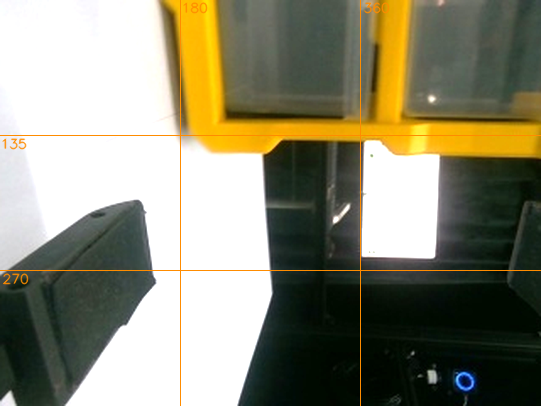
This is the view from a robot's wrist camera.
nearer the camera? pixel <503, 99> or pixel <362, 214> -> pixel <503, 99>
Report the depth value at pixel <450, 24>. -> 0.17 m
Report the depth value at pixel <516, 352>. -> 1.20 m
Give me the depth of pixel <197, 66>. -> 0.19 m
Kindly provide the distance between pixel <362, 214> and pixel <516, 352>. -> 0.80 m
